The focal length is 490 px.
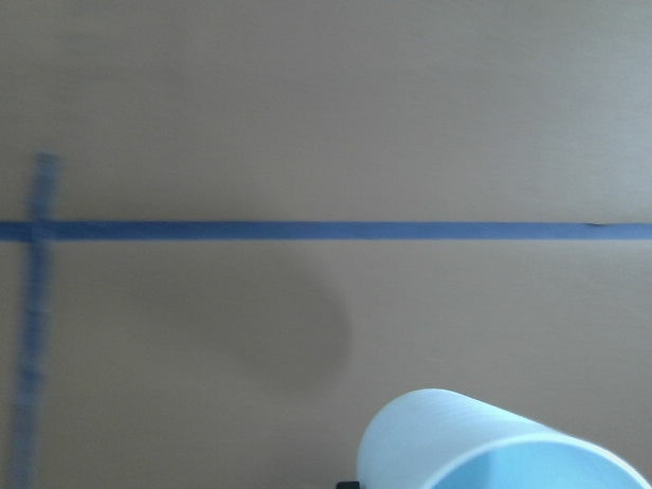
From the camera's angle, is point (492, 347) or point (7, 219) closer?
point (7, 219)

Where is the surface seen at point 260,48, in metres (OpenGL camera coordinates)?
(-0.033, 0.100, -0.252)

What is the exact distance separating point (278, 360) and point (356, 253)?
0.068 meters

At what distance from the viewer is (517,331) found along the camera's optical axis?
27.2 cm

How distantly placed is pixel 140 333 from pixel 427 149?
6.88 inches

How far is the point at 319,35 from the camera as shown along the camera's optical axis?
10.11 inches

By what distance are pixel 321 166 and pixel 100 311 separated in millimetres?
130

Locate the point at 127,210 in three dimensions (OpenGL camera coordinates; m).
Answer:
(-0.097, 0.017, -0.241)

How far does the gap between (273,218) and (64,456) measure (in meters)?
0.151

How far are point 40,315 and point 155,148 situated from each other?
0.096 metres

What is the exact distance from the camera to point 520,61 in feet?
0.900

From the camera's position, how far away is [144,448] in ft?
0.786

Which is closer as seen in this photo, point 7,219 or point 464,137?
point 7,219

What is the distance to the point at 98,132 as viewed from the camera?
0.239 m

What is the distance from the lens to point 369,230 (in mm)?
260

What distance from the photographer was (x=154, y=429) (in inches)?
9.47

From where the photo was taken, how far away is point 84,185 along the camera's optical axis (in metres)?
0.237

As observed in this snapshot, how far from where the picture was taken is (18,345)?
0.762ft

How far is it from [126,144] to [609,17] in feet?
0.913

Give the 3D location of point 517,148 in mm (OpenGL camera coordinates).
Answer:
(106, 53, -273)

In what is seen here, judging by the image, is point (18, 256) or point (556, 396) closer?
point (18, 256)
